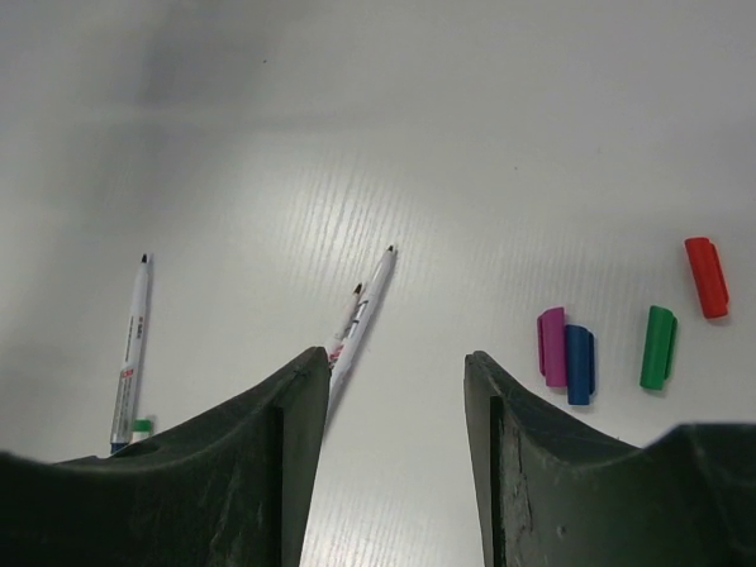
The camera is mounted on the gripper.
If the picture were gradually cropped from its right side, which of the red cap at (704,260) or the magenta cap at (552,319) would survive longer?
the magenta cap

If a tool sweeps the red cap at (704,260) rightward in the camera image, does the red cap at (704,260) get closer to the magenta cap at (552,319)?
no

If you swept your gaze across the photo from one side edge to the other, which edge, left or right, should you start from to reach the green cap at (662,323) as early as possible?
right

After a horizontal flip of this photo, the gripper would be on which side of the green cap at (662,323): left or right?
right

